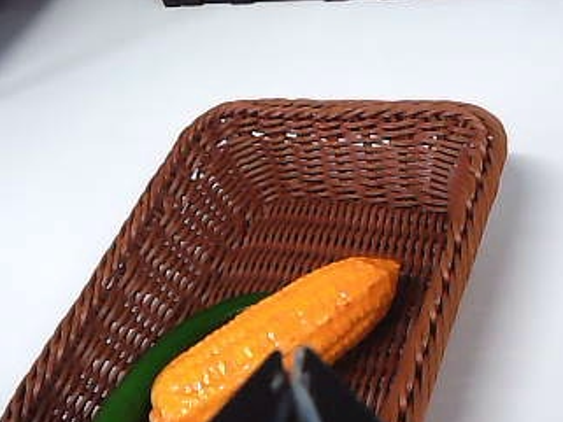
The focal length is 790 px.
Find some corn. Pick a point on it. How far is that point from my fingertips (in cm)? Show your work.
Where the fingertips would meet: pixel (299, 408), depth ≈ 12.3 cm
Corn: pixel (327, 309), depth ≈ 36.7 cm
Ahead = object depth − fingertip depth = 36.7 − 12.3 = 24.4 cm
Right of the fingertips ≈ 1.5 cm
Down from the fingertips ≈ 1.3 cm
Total distance = √(ahead² + right² + down²) = √(24.4² + 1.5² + 1.3²) = 24.5 cm
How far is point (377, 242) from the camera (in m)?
0.441
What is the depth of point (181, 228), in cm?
45.2
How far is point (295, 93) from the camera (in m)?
0.576
